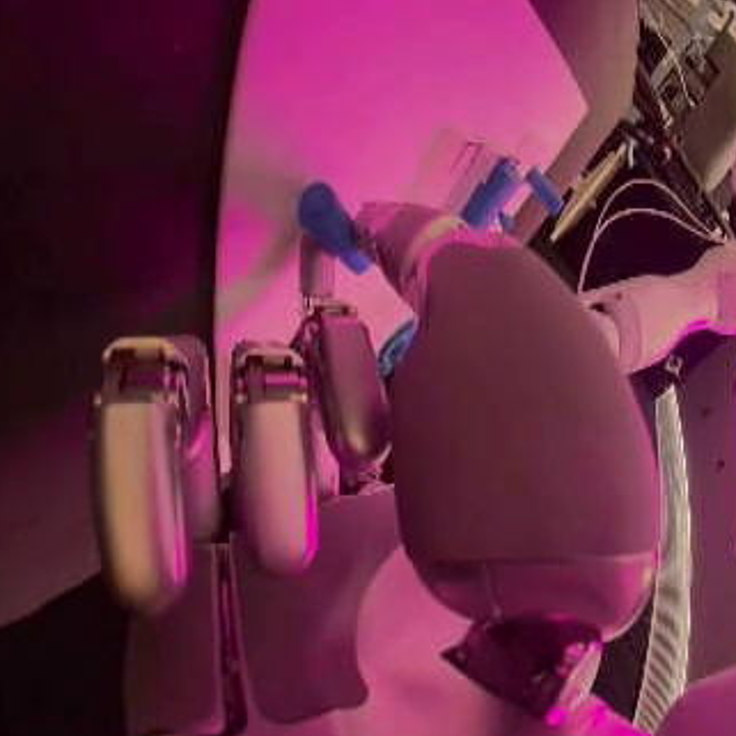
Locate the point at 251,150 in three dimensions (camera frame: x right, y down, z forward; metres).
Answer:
(-0.037, -0.053, 0.082)

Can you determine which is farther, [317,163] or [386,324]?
[386,324]

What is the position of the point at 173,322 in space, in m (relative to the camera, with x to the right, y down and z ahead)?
(-0.083, -0.013, 0.117)

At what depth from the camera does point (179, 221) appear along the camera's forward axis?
0.087m

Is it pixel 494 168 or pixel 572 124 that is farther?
pixel 572 124

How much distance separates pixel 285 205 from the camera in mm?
109

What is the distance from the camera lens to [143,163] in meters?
0.065

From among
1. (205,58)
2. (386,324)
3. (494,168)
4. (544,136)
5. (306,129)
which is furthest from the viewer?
(386,324)

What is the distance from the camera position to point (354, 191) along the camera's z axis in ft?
0.418

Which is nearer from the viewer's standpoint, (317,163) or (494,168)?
(317,163)

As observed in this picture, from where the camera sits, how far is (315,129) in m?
0.091

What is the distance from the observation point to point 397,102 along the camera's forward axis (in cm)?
10.2

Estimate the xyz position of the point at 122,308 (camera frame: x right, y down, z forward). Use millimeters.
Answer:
(-92, -14, 94)

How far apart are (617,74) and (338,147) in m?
0.429

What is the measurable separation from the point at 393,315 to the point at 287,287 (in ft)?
0.575

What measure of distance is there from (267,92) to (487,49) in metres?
0.108

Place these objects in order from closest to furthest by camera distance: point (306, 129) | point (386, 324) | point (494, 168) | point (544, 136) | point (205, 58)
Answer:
point (205, 58)
point (306, 129)
point (494, 168)
point (544, 136)
point (386, 324)

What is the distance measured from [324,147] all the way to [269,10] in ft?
0.156

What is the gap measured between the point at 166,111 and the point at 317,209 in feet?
0.204

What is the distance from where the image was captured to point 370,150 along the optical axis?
0.114 m

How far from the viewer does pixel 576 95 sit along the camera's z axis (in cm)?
20.3

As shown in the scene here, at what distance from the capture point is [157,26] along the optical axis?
0.042m

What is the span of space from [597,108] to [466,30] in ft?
1.222
